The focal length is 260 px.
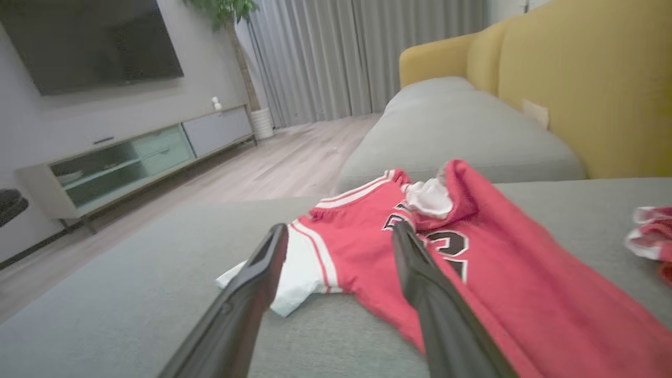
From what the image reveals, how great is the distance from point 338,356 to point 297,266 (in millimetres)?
107

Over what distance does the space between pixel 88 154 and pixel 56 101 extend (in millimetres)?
511

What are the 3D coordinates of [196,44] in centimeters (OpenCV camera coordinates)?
(-154.4, -182.6, 279.0)

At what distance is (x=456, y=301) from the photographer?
6.9 cm

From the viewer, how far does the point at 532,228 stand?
22.3cm

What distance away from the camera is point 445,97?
125.4cm

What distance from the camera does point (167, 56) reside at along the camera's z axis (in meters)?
2.405

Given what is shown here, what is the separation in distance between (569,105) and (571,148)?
0.110 metres

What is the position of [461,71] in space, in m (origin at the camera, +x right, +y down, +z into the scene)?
(1.166, -1.290, 2.381)

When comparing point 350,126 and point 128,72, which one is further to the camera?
point 350,126

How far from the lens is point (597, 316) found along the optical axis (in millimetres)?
155

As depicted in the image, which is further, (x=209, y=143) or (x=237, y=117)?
(x=237, y=117)

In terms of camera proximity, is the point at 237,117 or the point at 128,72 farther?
the point at 237,117

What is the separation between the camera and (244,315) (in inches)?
2.93

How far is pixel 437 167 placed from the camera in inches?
23.46

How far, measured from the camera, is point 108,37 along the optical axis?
6.375 ft

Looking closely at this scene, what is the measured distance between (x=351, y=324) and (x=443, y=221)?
0.146 metres

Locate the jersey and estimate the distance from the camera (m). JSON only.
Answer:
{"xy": [472, 262], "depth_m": 0.230}
